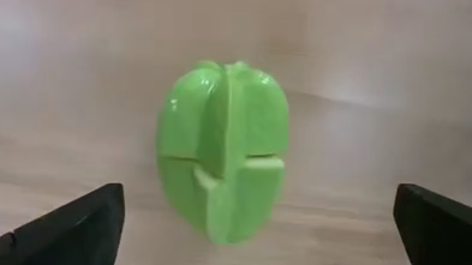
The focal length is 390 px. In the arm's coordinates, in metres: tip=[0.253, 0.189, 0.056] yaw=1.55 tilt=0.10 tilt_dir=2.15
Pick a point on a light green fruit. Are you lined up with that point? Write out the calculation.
Light green fruit: at (221, 149)
Going straight down, the gripper lands at: (253, 164)
Gap right in the picture ≈ -0.012 m
Gap up in the picture ≈ 0.007 m
Picture right, in the arm's axes = (cos(yaw), sin(yaw)) = (cos(1.55), sin(1.55)) = (0.021, 1.000)
Picture up, in the arm's axes = (-sin(yaw), cos(yaw)) = (-1.000, 0.021)
Move = gap right * picture right + gap up * picture up = -0.012 * (0.021, 1.000) + 0.007 * (-1.000, 0.021) = (-0.007, -0.012) m
Target = tip + move = (0.253, 0.189) + (-0.007, -0.012) = (0.246, 0.177) m
Distance to move = sqrt((-0.007)^2 + (-0.012)^2) = 0.014 m
Lined up (within 0.02 m)? 0.014 < 0.02, so yes
